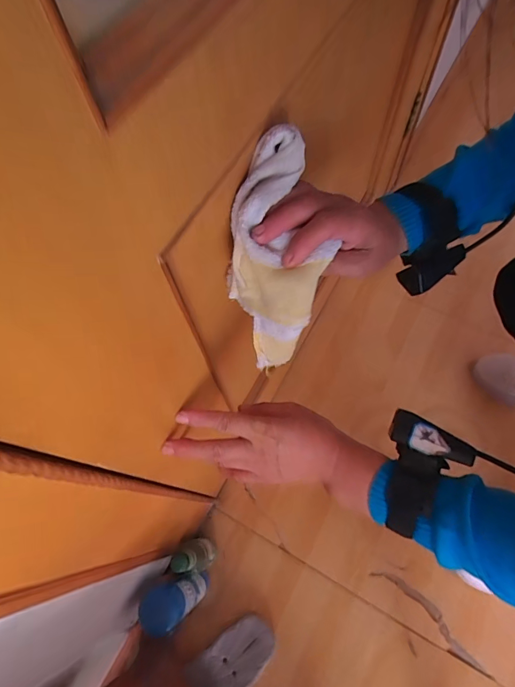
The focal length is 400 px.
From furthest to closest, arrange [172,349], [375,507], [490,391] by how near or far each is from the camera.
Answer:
1. [490,391]
2. [375,507]
3. [172,349]

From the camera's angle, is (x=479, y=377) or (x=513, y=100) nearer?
(x=479, y=377)

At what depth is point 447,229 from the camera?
0.39 m

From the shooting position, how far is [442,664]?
679 mm

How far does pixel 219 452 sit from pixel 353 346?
0.58 metres

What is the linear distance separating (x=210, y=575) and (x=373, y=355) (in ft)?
1.78

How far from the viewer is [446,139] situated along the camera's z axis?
4.278 feet

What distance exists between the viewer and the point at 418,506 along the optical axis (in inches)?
12.78

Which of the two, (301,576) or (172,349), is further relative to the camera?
(301,576)

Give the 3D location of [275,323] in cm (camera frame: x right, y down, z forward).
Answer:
(1.6, -1.7, 34.7)

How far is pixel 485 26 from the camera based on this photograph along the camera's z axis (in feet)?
3.65

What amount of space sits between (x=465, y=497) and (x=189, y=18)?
1.163 feet

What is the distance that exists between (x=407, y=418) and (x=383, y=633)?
555 millimetres

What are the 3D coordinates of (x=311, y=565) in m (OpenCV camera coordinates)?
(0.099, 0.407, 0.733)

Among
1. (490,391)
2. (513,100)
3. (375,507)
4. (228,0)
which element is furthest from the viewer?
(513,100)

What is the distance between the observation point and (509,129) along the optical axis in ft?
1.31

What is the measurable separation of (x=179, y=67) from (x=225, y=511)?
751mm

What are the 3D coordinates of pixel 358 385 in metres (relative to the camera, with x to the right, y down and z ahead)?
(0.216, 0.091, 0.856)

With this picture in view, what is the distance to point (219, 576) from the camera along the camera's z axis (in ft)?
2.37

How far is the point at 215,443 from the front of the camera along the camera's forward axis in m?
0.37

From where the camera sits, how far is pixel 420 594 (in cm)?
72.6

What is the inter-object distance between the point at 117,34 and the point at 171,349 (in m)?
0.19

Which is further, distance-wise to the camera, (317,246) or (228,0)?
(317,246)
